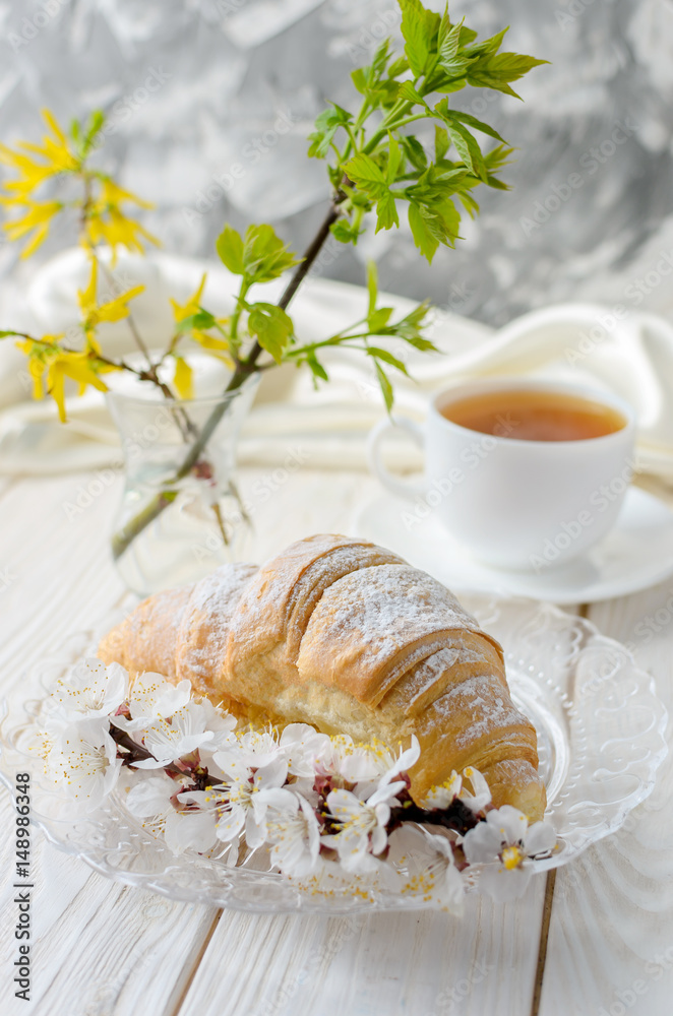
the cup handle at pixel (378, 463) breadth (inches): 1
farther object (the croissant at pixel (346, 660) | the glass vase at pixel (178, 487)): glass vase
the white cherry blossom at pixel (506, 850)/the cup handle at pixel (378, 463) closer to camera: white cherry blossom
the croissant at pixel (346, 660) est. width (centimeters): 6
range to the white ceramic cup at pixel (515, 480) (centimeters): 57
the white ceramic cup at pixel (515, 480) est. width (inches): 3
